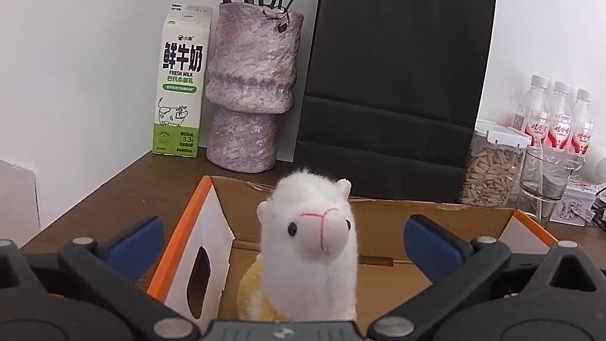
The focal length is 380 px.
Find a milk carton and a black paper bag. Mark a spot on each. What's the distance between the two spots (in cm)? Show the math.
Milk carton: at (185, 34), depth: about 53.6 cm
Black paper bag: at (401, 45), depth: about 50.1 cm
Gap in the image plane: about 31.1 cm
Depth gap = 53.6 - 50.1 = 3.5 cm
Distance = sqrt(gap in the image plane^2 + depth gap^2) = sqrt(31.1^2 + 3.5^2) = 31.3 cm
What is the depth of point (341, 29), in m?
0.505
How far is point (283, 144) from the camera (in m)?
0.611
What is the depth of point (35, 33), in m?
0.657
